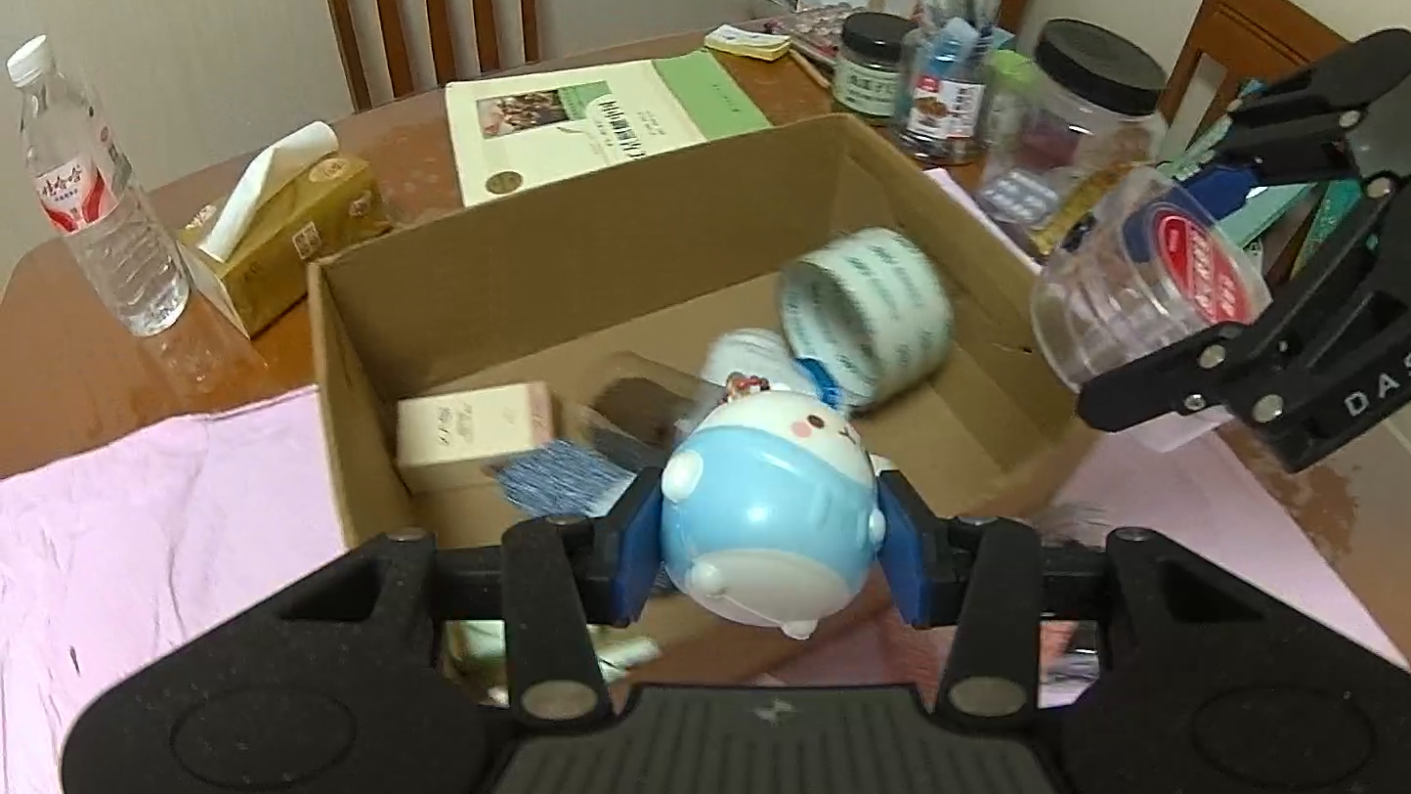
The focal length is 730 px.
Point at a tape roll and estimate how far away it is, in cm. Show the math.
Pixel: (866, 311)
Opposite edges: (829, 242), (905, 391)
Span in the image = √((905 − 829)² + (391 − 242)²) = 167 px
True span ≈ 8.1 cm
Distance from the camera = focal length × true span ÷ span in the image = 730 × 8.1 ÷ 167 = 35.4 cm
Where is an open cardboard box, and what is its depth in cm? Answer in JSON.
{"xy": [626, 233], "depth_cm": 37.2}
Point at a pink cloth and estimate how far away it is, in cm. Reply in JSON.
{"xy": [167, 536], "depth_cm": 27.5}
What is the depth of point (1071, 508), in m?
0.306
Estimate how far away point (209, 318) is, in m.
0.388
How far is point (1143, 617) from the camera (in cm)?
7.2
